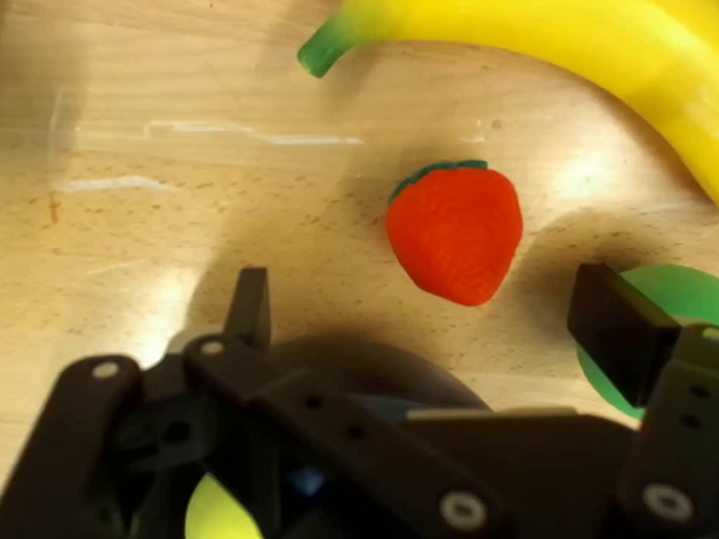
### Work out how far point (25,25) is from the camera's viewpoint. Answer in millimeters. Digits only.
173

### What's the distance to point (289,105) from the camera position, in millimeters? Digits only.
189

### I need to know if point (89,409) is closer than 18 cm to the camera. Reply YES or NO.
YES.

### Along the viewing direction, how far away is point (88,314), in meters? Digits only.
0.226

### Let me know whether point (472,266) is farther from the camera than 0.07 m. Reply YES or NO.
YES.

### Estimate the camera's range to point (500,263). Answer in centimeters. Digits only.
18.0

